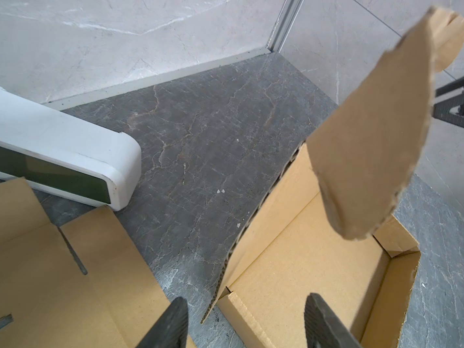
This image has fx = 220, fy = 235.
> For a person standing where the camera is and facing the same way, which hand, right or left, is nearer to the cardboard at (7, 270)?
left
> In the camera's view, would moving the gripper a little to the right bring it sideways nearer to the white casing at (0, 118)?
no
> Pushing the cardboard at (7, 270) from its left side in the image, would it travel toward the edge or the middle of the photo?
the middle
